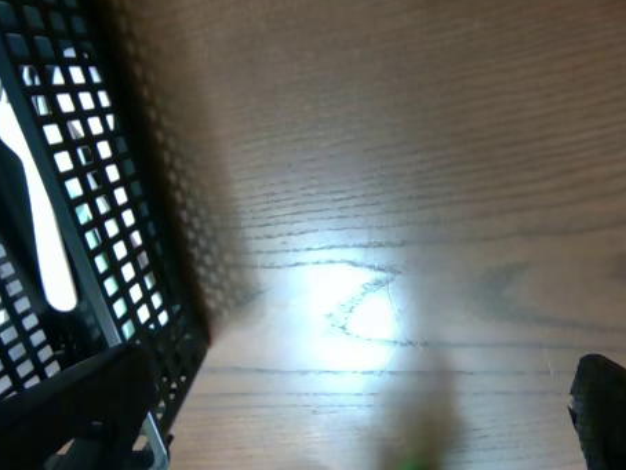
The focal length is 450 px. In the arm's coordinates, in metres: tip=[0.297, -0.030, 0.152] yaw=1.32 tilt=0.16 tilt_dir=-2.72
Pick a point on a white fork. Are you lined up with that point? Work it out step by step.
White fork: pixel (57, 281)
Spot straight below the gripper: (389, 193)
Error right in the image ≈ -0.214 m
Error up in the image ≈ -0.064 m
Image right, in the arm's axes = (cos(yaw), sin(yaw)) = (cos(1.32), sin(1.32)) = (0.248, 0.969)
Image up, in the arm's axes = (-sin(yaw), cos(yaw)) = (-0.969, 0.248)
Move = error right × image right + error up × image up = -0.214 × (0.248, 0.969) + (-0.064) × (-0.969, 0.248) = (0.009, -0.223) m
New position = tip + move = (0.297, -0.030) + (0.009, -0.223) = (0.306, -0.253) m
Length of the move = √(0.009² + (-0.223)²) = 0.223 m
Lined up (within 0.02 m)? 0.223 ≥ 0.02, so no
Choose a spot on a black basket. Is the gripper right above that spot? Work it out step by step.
Black basket: pixel (11, 28)
Spot straight below the gripper: (389, 193)
Error right in the image ≈ -0.149 m
Error up in the image ≈ 0.082 m
Image right, in the arm's axes = (cos(yaw), sin(yaw)) = (cos(1.32), sin(1.32)) = (0.248, 0.969)
Image up, in the arm's axes = (-sin(yaw), cos(yaw)) = (-0.969, 0.248)
Move = error right × image right + error up × image up = -0.149 × (0.248, 0.969) + 0.082 × (-0.969, 0.248) = (-0.116, -0.124) m
New position = tip + move = (0.297, -0.030) + (-0.116, -0.124) = (0.181, -0.154) m
Length of the move = √((-0.116)² + (-0.124)²) = 0.170 m
Lined up (within 0.02 m)? 0.170 ≥ 0.02, so no
